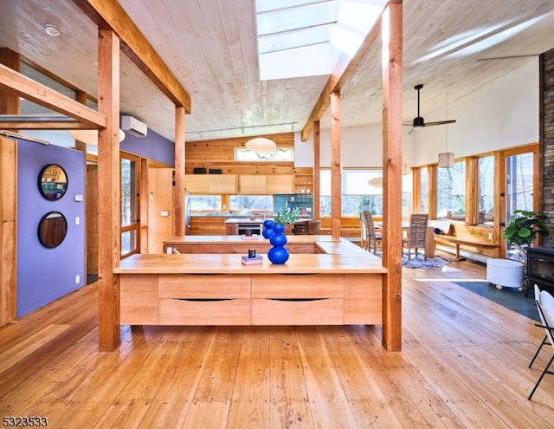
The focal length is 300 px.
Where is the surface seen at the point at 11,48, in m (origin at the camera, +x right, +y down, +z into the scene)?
(-2.71, -1.69, 3.07)

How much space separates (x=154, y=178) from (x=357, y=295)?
17.9 feet

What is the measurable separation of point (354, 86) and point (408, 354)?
4.49 meters

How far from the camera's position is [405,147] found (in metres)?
8.57

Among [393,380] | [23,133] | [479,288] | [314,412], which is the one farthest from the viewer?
[479,288]

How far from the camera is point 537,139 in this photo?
4.70 meters

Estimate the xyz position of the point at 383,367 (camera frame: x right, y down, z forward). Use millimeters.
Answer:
(818, 1166, 2295)

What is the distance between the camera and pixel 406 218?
8742 mm

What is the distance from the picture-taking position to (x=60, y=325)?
3.04 m

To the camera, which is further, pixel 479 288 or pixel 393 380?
pixel 479 288

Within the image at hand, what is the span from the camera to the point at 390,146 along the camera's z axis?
247cm

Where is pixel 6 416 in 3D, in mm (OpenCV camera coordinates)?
(-1577, 1176, 1749)

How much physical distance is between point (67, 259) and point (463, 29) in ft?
19.2

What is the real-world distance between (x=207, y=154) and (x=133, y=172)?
2.70m

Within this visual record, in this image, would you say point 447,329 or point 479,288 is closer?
point 447,329

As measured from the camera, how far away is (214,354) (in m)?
2.49

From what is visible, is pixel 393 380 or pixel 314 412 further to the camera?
pixel 393 380

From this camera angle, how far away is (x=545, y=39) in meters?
4.09

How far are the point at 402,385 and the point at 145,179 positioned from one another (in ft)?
19.4

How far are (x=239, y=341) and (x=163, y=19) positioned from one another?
10.0ft

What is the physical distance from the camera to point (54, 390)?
6.52ft

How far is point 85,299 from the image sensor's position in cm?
385

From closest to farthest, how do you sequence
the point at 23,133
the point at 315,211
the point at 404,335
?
1. the point at 404,335
2. the point at 23,133
3. the point at 315,211
